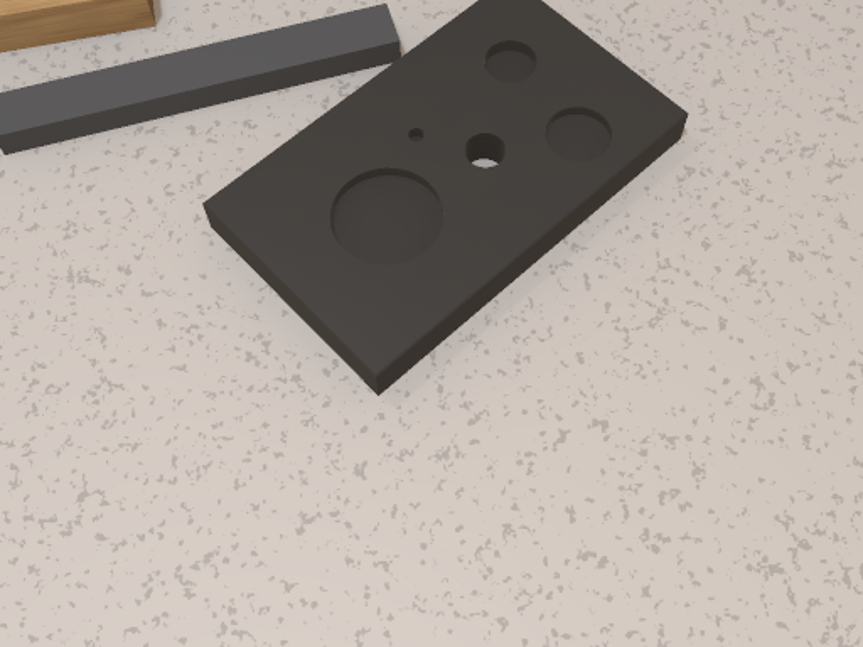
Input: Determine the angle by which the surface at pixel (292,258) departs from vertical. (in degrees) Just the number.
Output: 90
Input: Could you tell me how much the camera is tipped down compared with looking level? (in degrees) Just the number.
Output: 64
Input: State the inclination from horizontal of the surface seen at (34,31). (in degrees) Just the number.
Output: 90
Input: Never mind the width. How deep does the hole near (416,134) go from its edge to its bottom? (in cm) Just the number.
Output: 0.4
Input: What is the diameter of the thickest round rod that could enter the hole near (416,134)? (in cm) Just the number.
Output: 0.5
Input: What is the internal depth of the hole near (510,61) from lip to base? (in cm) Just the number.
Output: 0.5
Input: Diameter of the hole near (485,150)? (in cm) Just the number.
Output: 1.3
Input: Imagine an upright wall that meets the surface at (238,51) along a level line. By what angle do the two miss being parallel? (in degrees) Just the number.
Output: 90
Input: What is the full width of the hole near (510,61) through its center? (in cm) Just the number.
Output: 1.7
